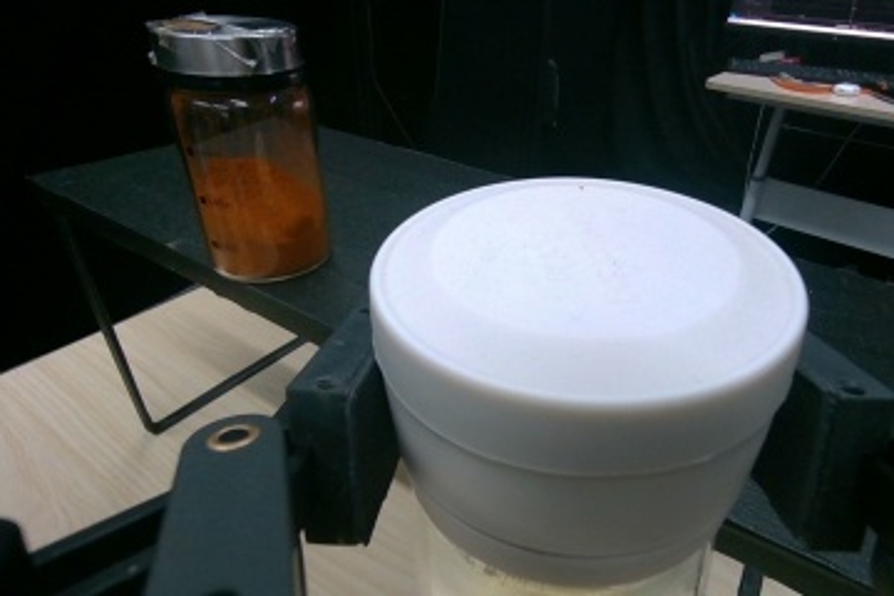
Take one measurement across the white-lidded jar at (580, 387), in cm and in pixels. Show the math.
Actual size ≈ 5.0 cm
Edge pixels: (388, 387), (788, 387)
Size in pixels = 788 - 388 = 400 px
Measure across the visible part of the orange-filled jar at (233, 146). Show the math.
Actual size ≈ 5.3 cm
Edge pixels: (183, 157), (314, 129)
Size in pixels = √((314 - 183)² + (157 - 129)²) = 134 px
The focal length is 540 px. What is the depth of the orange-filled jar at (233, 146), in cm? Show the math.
Distance from the camera = focal length · actual size / size in pixels = 540 · 5.3 / 134 = 21.4 cm
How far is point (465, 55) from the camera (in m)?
1.715
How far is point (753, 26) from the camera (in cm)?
179.6
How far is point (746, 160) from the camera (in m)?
2.125
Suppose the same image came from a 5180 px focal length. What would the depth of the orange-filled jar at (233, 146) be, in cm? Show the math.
Distance from the camera = focal length · actual size / size in pixels = 5180 · 5.3 / 134 = 204.9 cm
